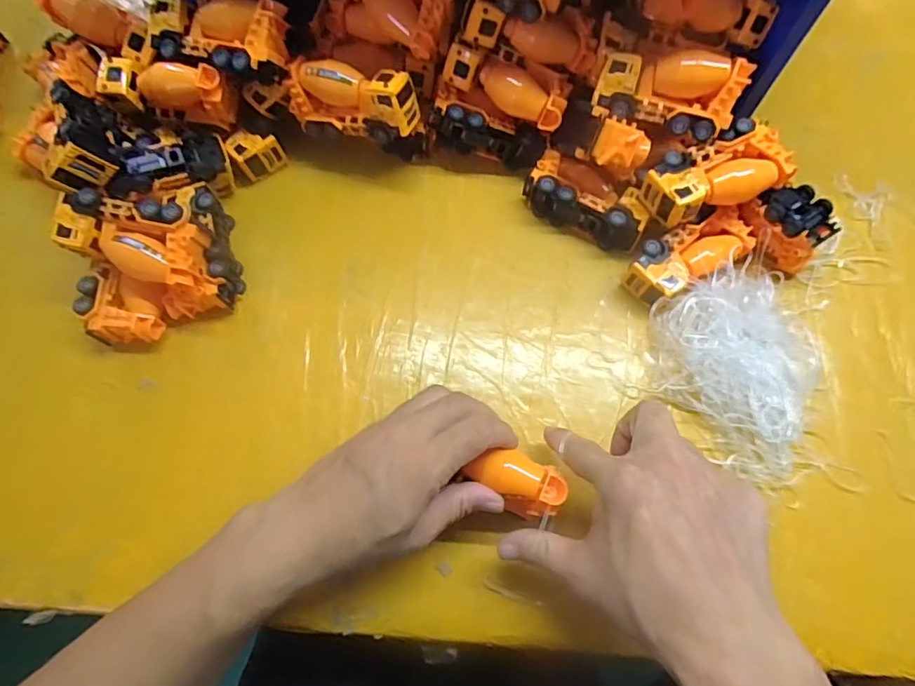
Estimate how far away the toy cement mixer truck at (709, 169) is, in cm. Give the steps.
Edges: (645, 206), (785, 148)
Actual size ≈ 11.9 cm
Apparent size = sqrt((785 - 645)^2 + (206 - 148)^2) = 152 px
Focal length ≈ 540 px
Depth = focal length * actual size / apparent size = 540 * 11.9 / 152 = 42.3 cm
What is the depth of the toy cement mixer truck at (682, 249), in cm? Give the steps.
Edges: (624, 287), (745, 224)
Actual size ≈ 11.0 cm
Apparent size = sqrt((745 - 624)^2 + (287 - 224)^2) = 136 px
Depth = focal length * actual size / apparent size = 540 * 11.0 / 136 = 43.7 cm
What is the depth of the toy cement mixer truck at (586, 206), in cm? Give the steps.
Edges: (528, 174), (644, 229)
Actual size ≈ 10.8 cm
Apparent size = sqrt((644 - 528)^2 + (229 - 174)^2) = 128 px
Depth = focal length * actual size / apparent size = 540 * 10.8 / 128 = 45.6 cm
